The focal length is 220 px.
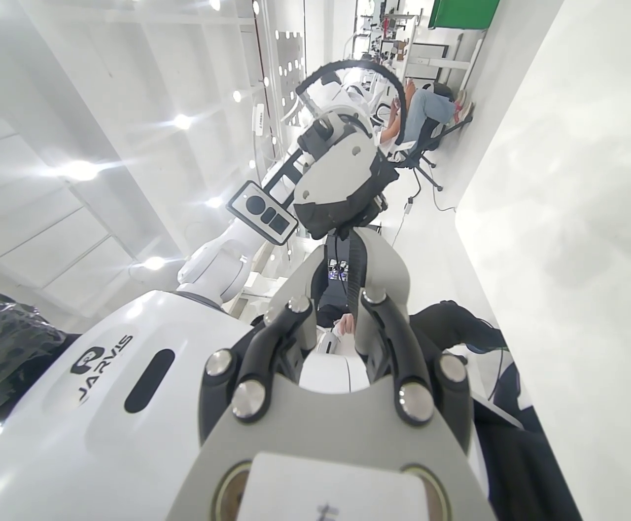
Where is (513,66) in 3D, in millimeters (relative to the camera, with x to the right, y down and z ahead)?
(1216, -1202, 1493)

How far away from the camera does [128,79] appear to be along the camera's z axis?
3075 mm

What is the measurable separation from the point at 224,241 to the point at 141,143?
167.44 inches

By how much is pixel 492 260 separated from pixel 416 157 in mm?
2310

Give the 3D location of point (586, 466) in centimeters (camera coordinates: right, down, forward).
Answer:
(23.3, 20.6, 19.8)

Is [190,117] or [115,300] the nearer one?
[115,300]

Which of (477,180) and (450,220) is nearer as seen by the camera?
(477,180)

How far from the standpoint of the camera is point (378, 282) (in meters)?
0.097

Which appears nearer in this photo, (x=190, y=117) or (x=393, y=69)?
(x=393, y=69)

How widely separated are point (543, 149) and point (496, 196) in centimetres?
9.9

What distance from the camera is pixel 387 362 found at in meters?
0.071

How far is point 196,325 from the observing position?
0.338 meters

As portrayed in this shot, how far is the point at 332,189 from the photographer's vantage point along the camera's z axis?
4.70 inches

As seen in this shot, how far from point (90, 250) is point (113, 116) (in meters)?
1.935

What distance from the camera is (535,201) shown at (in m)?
0.309

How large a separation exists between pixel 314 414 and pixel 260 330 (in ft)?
0.117

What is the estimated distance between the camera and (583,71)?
0.871ft

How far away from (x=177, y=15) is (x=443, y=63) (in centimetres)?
414.9

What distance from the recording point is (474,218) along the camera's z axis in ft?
1.498

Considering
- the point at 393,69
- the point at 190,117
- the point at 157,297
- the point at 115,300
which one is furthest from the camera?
the point at 190,117

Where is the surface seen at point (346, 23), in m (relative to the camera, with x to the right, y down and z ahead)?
(0.254, -4.704, 4.707)

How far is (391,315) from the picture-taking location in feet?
0.263

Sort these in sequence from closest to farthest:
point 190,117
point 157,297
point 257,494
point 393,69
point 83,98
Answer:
point 257,494, point 157,297, point 393,69, point 83,98, point 190,117
